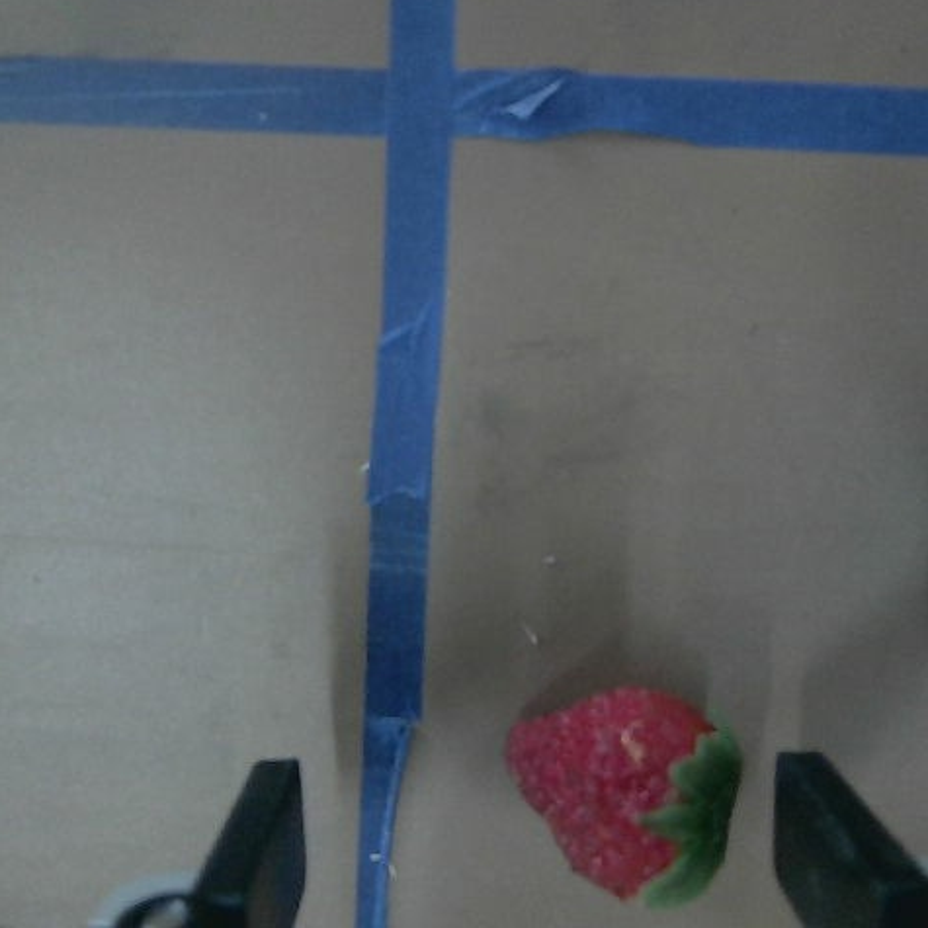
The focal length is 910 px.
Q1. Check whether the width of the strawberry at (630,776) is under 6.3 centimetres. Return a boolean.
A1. True

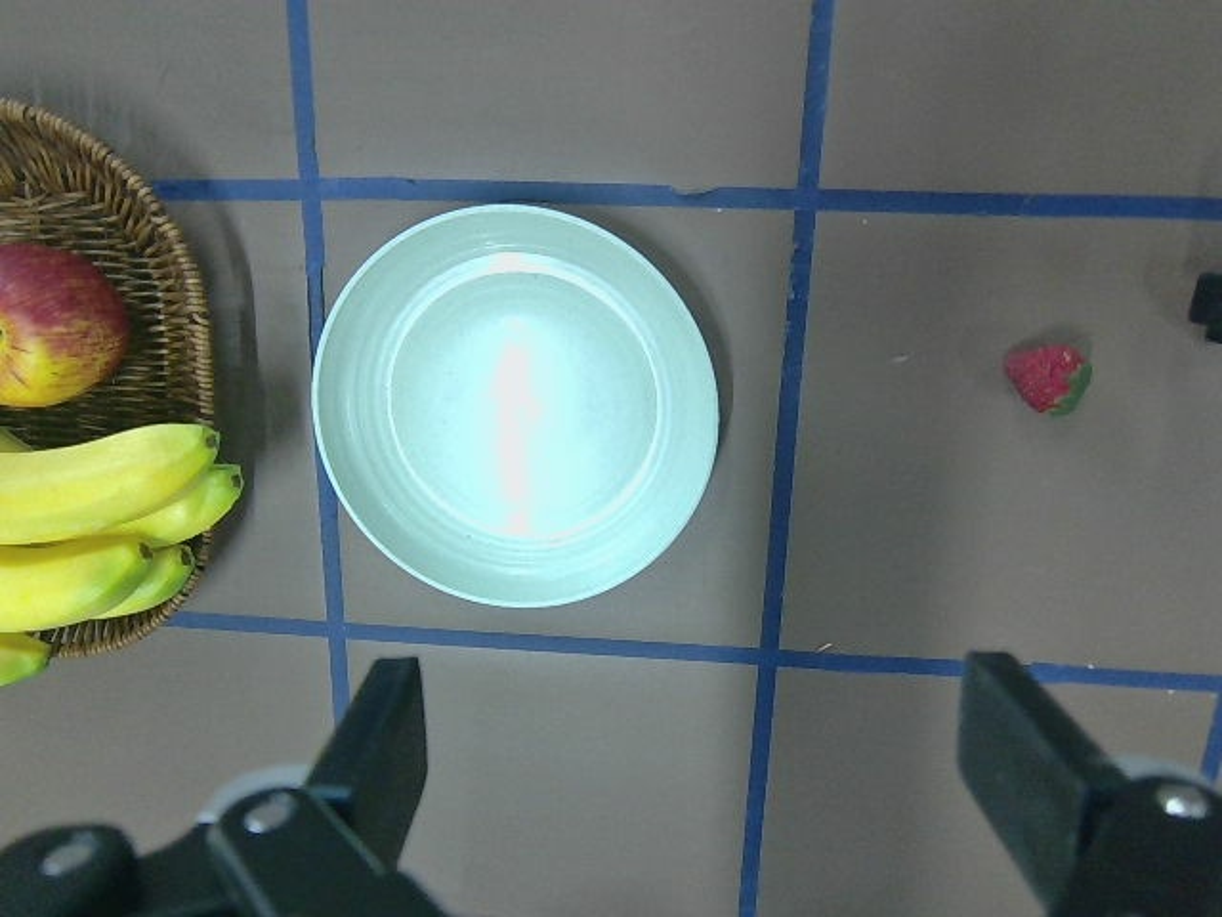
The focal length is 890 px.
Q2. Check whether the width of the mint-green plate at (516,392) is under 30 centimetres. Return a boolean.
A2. True

